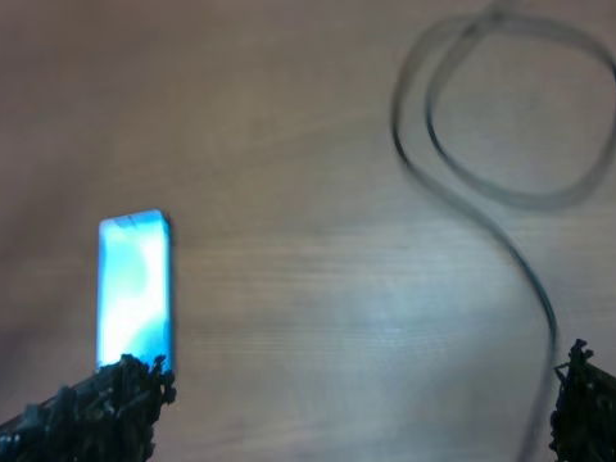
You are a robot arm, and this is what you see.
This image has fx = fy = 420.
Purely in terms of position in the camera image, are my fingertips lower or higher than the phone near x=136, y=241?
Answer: lower
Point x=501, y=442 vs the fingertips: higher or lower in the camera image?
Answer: lower
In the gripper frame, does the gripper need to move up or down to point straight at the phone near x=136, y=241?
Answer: down
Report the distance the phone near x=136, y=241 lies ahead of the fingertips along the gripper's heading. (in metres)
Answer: 0.296
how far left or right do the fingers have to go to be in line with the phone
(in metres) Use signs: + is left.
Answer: 0.226
